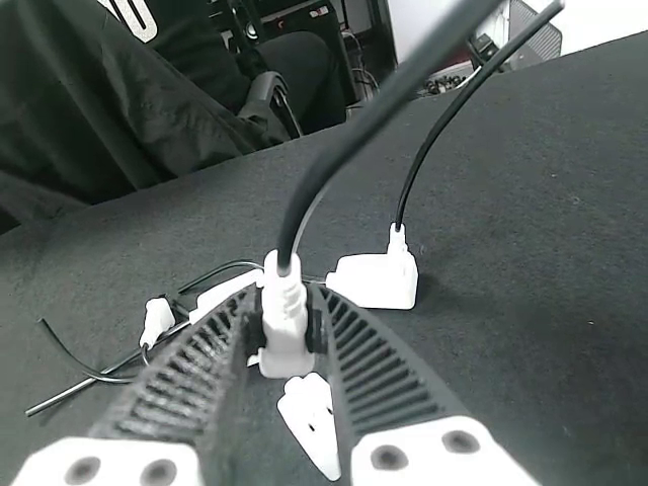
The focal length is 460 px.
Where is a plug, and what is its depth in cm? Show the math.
Position in the image: (286, 339)
Edges: (262, 314), (307, 314)
Apparent span = 307 - 262 = 45 px
Real span ~ 1.2 cm
Depth = focal length * real span / apparent span = 460 * 1.2 / 45 = 12.3 cm
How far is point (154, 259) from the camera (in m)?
0.391
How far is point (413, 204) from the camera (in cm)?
32.8
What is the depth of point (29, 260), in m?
0.457
